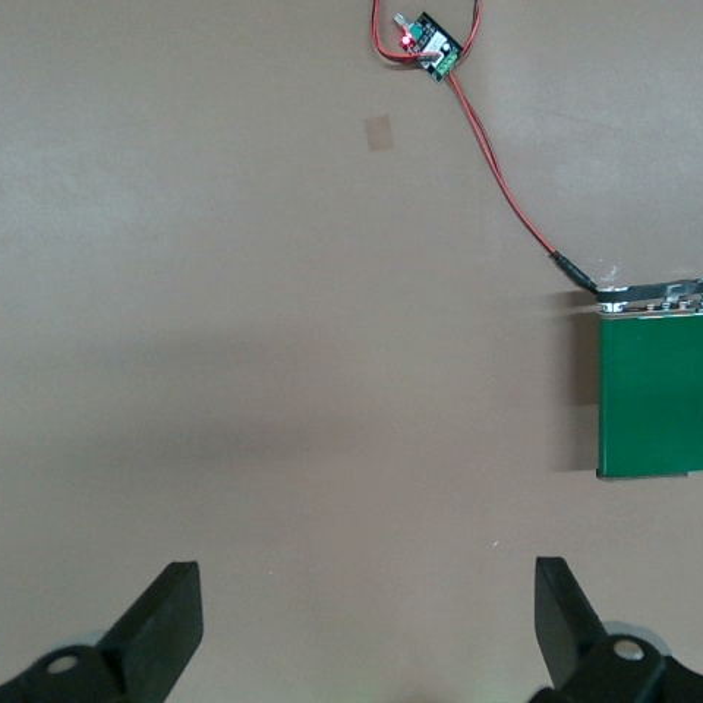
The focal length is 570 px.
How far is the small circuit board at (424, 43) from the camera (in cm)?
47.8
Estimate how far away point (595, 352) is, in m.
0.570
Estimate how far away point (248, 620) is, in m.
0.636
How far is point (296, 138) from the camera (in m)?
0.526
